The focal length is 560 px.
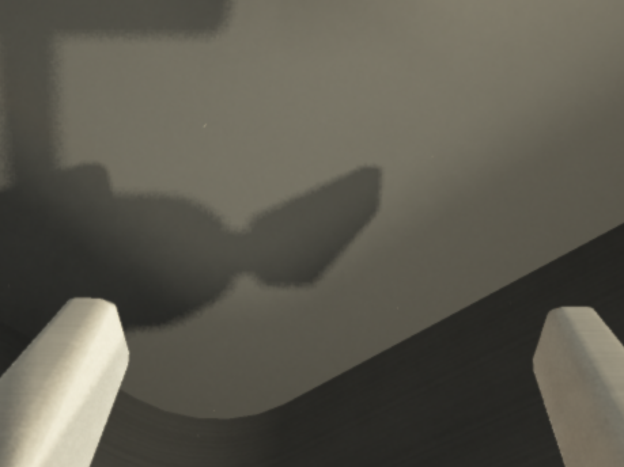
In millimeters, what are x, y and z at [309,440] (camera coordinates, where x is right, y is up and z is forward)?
(-1, -83, 228)

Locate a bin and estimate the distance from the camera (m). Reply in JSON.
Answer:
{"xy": [344, 193], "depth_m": 0.183}

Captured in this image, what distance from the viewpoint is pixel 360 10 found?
147 mm

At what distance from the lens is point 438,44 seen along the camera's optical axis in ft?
0.499

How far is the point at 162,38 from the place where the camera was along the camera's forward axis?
0.501ft

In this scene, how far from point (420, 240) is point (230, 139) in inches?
2.90

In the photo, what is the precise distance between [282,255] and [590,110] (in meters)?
0.110

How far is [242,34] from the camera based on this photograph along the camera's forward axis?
152 millimetres

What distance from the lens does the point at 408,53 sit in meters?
0.154

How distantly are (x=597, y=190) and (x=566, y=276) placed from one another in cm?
3.2

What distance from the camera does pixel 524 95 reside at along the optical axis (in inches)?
6.34

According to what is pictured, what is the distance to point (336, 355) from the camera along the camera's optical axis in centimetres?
23.2

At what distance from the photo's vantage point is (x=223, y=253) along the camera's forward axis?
199 mm

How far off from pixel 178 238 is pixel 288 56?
0.075 m

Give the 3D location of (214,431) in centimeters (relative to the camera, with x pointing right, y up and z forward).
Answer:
(-4.3, -8.8, 25.4)
